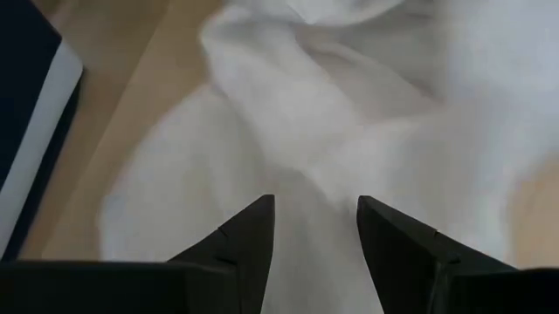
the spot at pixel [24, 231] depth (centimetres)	16.3
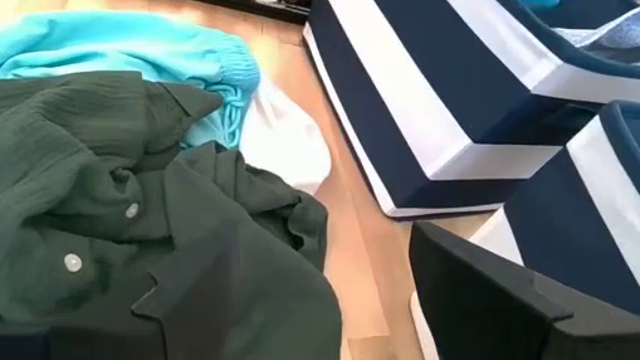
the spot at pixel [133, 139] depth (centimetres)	29.6
